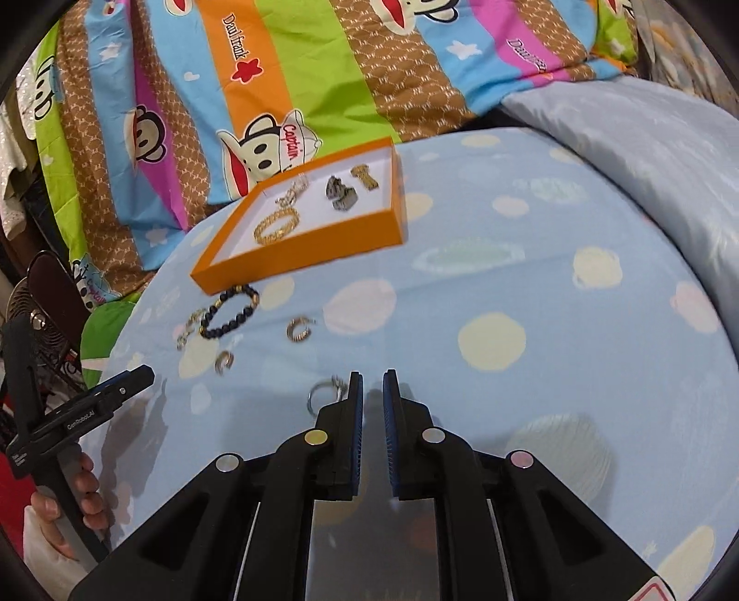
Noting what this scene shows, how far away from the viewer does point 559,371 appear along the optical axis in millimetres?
112

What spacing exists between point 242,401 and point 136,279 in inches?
25.34

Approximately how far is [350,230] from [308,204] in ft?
0.493

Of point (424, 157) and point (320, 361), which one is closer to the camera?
point (320, 361)

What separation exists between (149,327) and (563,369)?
0.419 metres

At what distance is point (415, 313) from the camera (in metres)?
0.164

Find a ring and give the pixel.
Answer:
(324,393)

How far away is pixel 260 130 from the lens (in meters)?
0.451

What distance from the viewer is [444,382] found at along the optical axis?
13.1 centimetres

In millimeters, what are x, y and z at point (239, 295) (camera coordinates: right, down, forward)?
(-121, -14, 245)

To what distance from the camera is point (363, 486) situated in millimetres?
111

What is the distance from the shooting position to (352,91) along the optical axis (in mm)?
407

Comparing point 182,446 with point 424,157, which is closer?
point 182,446

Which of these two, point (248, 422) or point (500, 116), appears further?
point (500, 116)

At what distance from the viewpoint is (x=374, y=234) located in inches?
7.96

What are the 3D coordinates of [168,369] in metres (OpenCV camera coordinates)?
(-0.191, 0.055, 0.219)

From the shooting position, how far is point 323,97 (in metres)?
0.415

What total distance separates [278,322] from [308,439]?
13.6 cm
